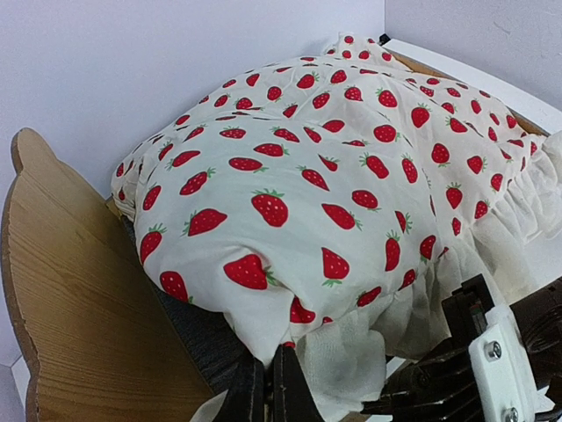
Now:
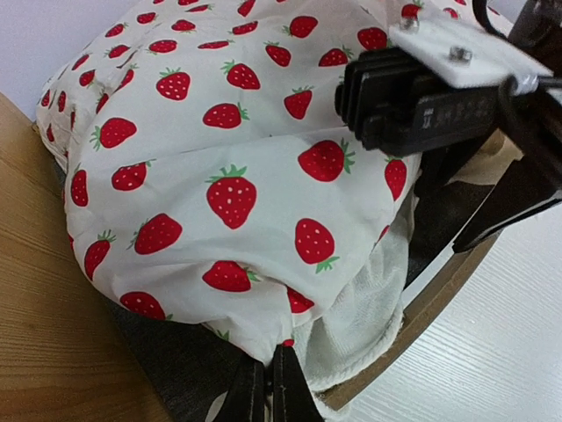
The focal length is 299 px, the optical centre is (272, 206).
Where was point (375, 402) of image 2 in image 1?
out of view
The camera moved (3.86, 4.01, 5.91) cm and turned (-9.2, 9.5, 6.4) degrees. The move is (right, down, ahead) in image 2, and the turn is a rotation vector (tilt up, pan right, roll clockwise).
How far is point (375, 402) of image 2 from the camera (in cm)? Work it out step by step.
In image 1: out of view, so can't triangulate
Depth ≈ 20.6 cm
